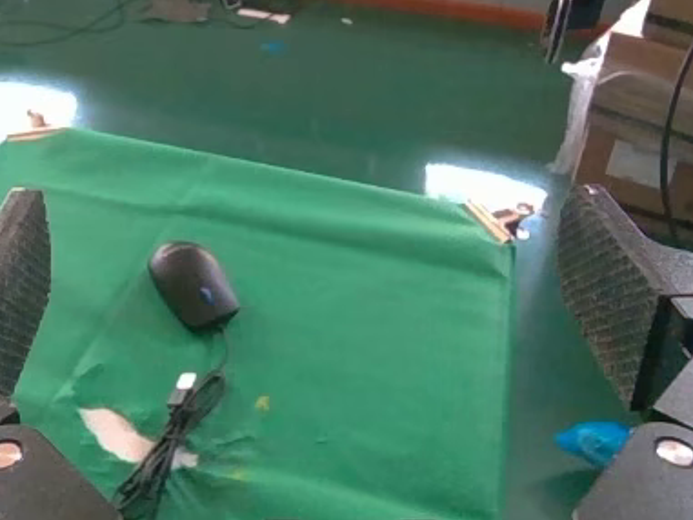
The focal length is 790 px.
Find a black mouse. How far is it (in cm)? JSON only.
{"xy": [193, 282], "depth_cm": 69.8}
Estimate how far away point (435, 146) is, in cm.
235.6
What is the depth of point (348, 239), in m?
0.80
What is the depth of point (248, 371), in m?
0.66
